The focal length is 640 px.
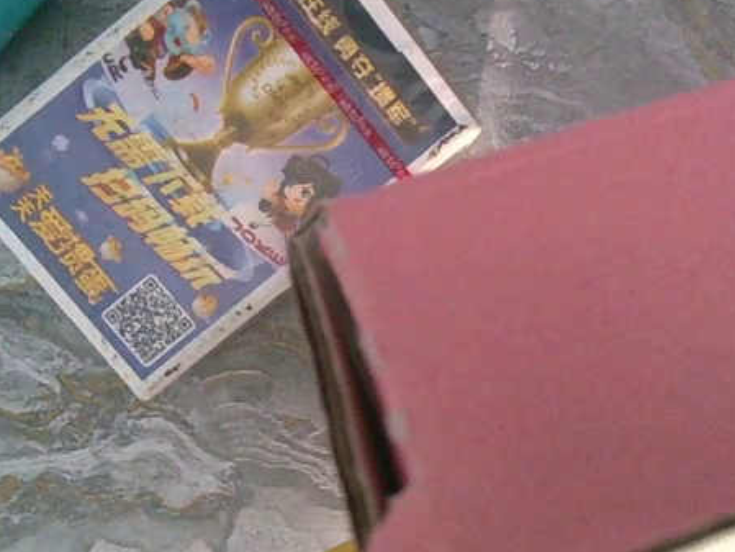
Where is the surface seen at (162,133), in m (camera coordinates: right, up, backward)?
(-0.039, 0.027, -0.131)

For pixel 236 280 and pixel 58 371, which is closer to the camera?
pixel 236 280

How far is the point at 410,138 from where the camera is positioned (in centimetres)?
12.8

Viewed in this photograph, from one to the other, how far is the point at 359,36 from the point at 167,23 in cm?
3.6

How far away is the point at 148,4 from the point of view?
130 millimetres

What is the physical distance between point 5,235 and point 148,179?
30mm

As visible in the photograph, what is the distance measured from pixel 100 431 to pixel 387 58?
0.348 ft

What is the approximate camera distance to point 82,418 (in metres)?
0.154

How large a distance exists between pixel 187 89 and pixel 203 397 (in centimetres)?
6.8

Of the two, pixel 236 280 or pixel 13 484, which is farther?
pixel 13 484

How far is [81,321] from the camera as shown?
0.442 ft

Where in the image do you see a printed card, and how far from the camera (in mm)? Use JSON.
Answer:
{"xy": [216, 151], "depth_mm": 131}

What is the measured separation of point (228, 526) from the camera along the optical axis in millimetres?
154

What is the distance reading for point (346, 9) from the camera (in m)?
0.128

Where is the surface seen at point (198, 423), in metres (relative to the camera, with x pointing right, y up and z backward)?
(-0.039, -0.035, -0.153)

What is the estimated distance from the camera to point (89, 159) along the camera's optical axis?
13.2cm

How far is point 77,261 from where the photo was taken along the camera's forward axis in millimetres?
134
